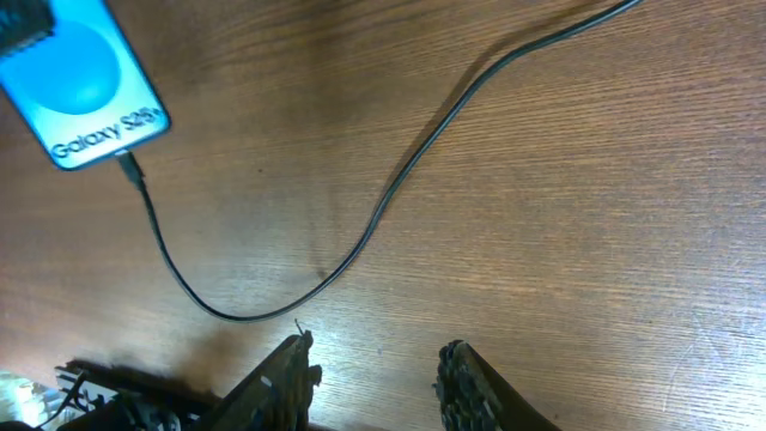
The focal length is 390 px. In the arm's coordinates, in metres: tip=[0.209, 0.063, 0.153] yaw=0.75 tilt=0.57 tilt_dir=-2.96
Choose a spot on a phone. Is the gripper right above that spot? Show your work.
Phone: at (73, 78)
Where the gripper would land: (508, 240)
Gap right in the image ≈ -0.243 m
Gap up in the image ≈ 0.098 m
Image right, in the arm's axes = (cos(yaw), sin(yaw)) = (cos(0.75), sin(0.75)) = (0.732, 0.682)
Image up, in the arm's axes = (-sin(yaw), cos(yaw)) = (-0.682, 0.732)
Move = gap right × image right + gap up × image up = -0.243 × (0.732, 0.682) + 0.098 × (-0.682, 0.732) = (-0.245, -0.094) m
Goal = tip + move = (0.209, 0.063) + (-0.245, -0.094) = (-0.036, -0.031) m
Distance to move = √((-0.245)² + (-0.094)²) = 0.262 m
Lined up (within 0.02 m)? 0.262 ≥ 0.02, so no
